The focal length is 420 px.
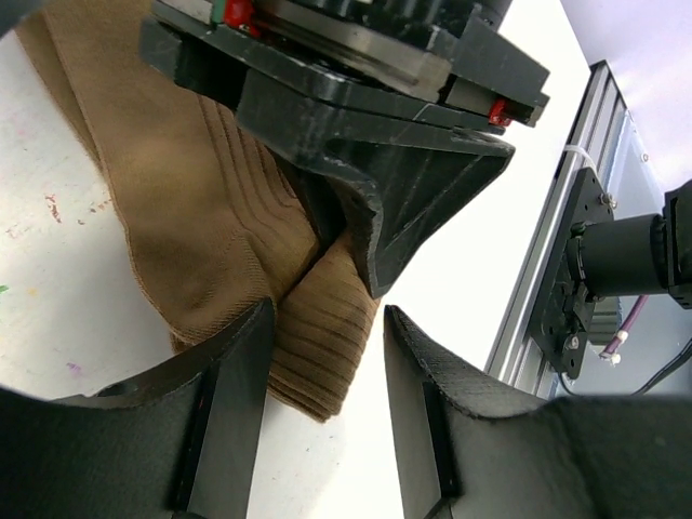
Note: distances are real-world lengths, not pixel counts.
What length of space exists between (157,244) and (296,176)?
55 mm

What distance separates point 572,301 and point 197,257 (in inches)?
11.69

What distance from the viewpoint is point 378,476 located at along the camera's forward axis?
0.671 ft

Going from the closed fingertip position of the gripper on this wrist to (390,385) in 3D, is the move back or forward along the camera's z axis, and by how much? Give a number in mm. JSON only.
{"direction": "back", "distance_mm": 25}

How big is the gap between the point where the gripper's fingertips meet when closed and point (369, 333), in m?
0.03

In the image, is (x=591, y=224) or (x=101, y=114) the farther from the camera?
(x=591, y=224)

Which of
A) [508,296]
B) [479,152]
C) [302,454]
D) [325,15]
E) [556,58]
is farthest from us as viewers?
[556,58]

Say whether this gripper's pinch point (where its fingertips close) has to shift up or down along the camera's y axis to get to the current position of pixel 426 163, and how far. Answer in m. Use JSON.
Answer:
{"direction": "up", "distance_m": 0.048}

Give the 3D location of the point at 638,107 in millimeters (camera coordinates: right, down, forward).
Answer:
(368, -193, 523)

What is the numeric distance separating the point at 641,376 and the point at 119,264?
1.678 feet

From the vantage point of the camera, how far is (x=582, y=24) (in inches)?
19.11

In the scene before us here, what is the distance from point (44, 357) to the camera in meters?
0.13

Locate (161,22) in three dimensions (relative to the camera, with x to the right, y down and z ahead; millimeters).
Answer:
(-41, -54, 94)

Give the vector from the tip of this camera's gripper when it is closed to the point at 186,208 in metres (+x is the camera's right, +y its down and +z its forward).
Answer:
(-0.052, -0.037, 0.005)

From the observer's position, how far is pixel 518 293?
1.020 feet

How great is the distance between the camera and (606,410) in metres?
0.03

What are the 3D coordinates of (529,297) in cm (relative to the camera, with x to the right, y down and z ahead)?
(13.6, 2.6, 31.1)

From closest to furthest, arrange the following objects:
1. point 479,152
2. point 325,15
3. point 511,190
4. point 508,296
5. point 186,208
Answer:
point 325,15 → point 479,152 → point 186,208 → point 508,296 → point 511,190

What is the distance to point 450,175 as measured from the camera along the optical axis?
14.2 centimetres

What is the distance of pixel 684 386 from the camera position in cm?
53.9

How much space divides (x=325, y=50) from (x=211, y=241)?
9.8 centimetres

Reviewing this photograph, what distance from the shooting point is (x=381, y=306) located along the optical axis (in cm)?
21.9

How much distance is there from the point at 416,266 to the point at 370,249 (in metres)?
0.11

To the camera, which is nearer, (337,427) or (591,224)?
(337,427)

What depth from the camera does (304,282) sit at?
166 millimetres

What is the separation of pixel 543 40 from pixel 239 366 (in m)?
0.44

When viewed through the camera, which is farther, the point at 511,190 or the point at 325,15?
the point at 511,190
